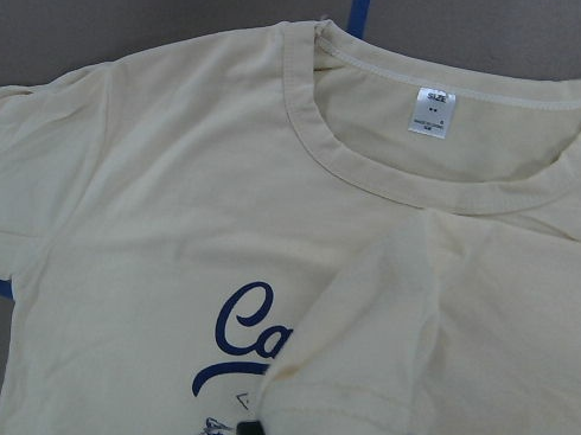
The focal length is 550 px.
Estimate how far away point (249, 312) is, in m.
0.328
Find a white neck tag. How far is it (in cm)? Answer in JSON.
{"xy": [435, 106], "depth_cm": 31.4}
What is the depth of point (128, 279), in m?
0.348
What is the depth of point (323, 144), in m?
0.328
